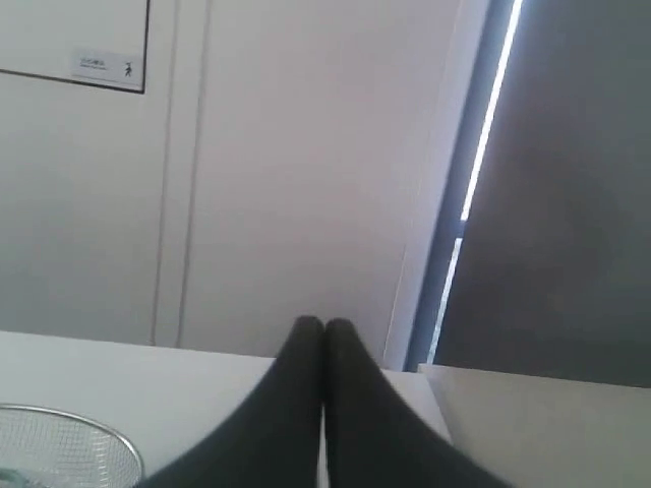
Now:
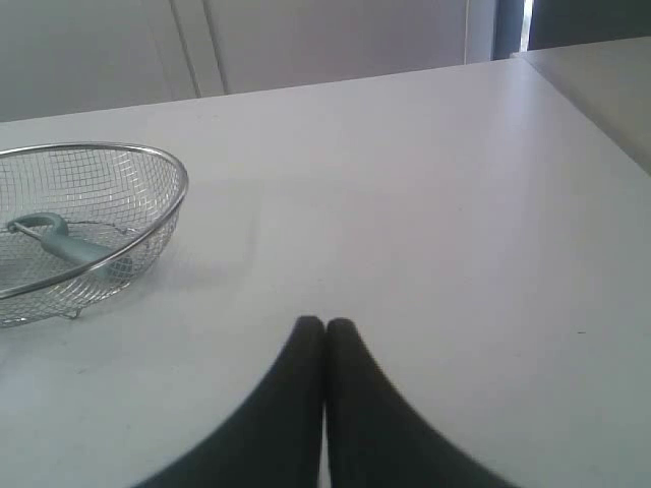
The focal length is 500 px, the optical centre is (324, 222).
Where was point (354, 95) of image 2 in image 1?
hidden
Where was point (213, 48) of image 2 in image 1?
[184, 277]
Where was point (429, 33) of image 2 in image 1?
[366, 305]
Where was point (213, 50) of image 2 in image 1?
[183, 279]
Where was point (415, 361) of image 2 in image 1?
out of view
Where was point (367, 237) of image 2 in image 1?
out of view
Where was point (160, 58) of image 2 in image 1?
[135, 275]
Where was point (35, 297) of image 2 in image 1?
out of view
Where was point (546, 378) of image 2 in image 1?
out of view
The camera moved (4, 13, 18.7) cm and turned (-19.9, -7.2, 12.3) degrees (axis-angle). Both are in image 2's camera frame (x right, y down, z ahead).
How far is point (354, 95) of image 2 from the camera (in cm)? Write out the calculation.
In image 1: hidden, so can't triangulate
Depth: about 66.8 cm
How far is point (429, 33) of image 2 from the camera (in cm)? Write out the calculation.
In image 1: (366, 305)
Lens distortion: small
Corrected for the turn = (366, 305) rotated by (19.9, 7.2, -12.3) degrees = (429, 112)
Parallax in y = 112 - 33 = 79 px
Pixels from centre = 112 - 222 = -110 px
Depth = (focal length * move down - pixels from centre * move ahead) / parallax = (500 * 13 - (-110) * 18.7) / 79 = (6500 - (-2057)) / 79 = 8557 / 79 = 108.3 cm
